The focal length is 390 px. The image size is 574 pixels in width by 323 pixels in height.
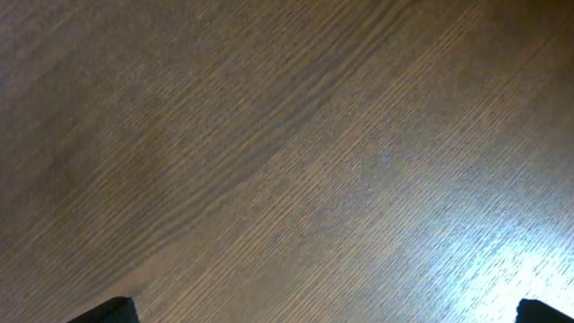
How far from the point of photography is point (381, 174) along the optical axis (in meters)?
0.252

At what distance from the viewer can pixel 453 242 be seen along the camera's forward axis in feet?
0.820

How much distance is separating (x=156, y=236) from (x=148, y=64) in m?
0.107

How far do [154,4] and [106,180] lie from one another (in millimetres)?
114

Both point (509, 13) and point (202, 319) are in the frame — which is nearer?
point (202, 319)

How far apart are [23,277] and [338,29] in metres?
0.246

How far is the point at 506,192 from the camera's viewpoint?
0.254 metres

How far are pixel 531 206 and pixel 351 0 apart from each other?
0.186m

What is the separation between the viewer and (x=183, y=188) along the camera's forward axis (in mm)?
249

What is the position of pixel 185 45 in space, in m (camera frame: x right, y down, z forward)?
(-0.063, -0.073, 0.256)

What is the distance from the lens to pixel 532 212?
0.831 ft

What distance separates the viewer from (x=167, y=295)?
243mm

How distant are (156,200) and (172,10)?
12.0cm

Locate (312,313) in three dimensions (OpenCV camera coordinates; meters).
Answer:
(0.016, 0.096, 0.244)

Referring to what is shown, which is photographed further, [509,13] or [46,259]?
[509,13]

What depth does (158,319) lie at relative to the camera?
242mm

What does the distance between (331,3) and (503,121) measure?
14.2 centimetres

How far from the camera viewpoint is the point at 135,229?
0.808 feet

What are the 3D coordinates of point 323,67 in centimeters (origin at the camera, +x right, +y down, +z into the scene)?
(2.4, -6.1, 25.7)

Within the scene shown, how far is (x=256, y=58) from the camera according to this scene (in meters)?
0.256
